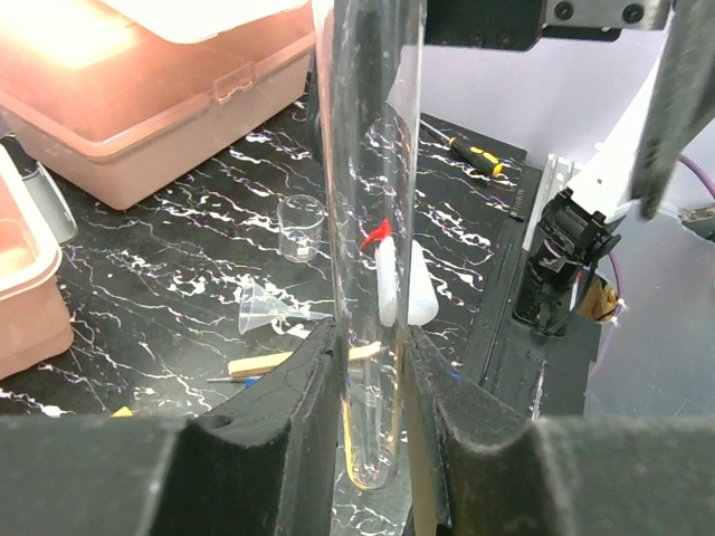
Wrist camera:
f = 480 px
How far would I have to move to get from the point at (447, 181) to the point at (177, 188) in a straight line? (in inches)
16.0 in

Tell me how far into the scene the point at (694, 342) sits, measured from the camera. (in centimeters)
62.7 cm

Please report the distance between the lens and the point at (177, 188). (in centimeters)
68.1 cm

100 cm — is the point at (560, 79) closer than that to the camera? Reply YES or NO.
YES

